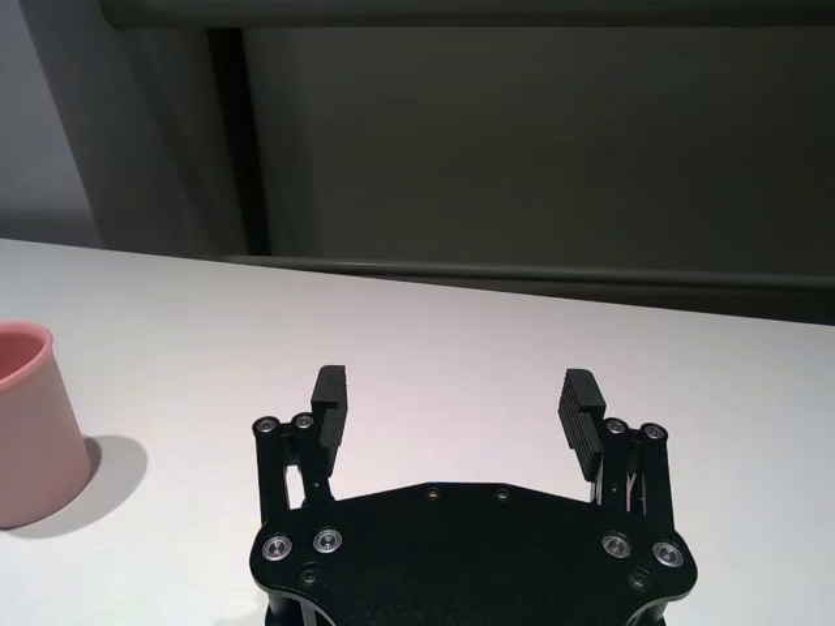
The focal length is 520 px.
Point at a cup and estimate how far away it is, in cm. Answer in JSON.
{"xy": [31, 436], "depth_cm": 23.3}
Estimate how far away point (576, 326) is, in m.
0.411
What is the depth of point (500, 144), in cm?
85.7
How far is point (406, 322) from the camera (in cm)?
41.7
